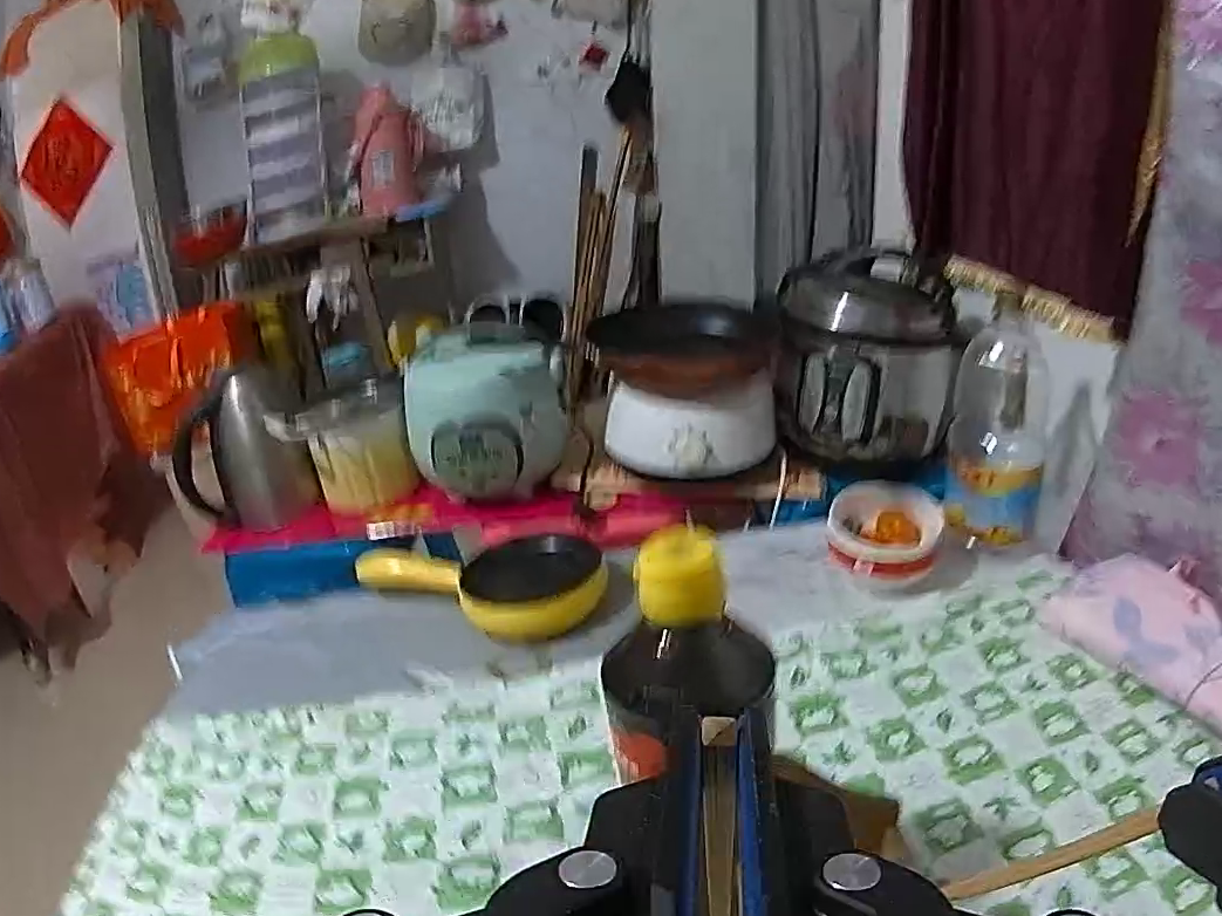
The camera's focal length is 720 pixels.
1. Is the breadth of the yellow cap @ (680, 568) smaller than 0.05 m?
Yep
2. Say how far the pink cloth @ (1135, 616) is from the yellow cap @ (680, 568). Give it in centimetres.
~49.1 cm
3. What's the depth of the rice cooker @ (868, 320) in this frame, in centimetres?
~86.2 cm
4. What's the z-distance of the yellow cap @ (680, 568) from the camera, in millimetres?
~275 mm
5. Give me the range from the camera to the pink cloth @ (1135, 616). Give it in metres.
~0.569 m
